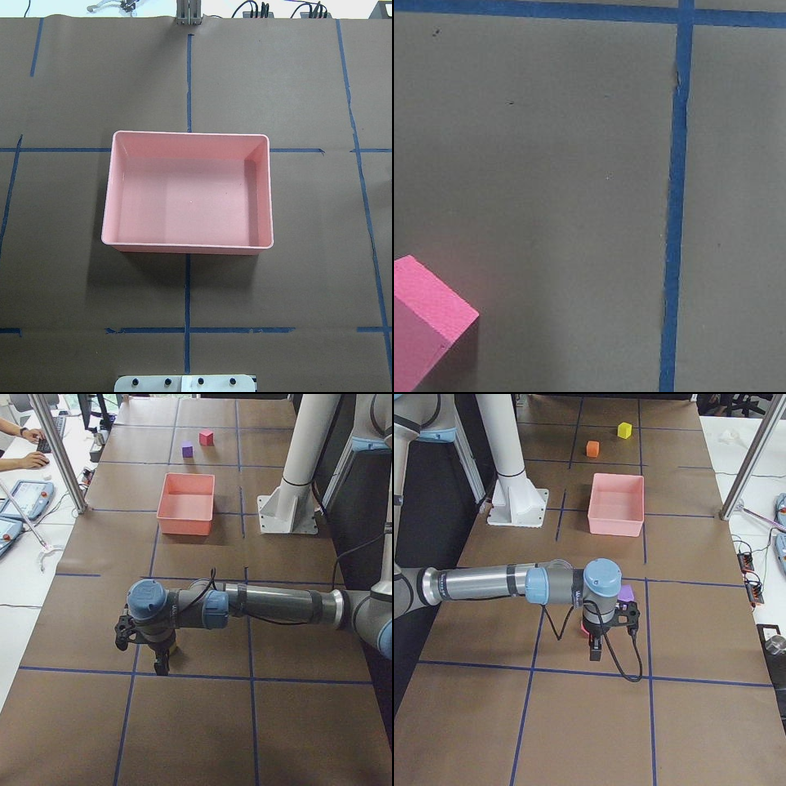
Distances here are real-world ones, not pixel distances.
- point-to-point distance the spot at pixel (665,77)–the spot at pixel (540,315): 17.5 centimetres.
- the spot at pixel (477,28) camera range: 34.1 centimetres.
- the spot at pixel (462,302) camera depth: 34.3 centimetres.
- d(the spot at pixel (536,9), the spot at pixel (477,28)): 3.9 centimetres.
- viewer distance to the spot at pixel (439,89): 34.4 centimetres.
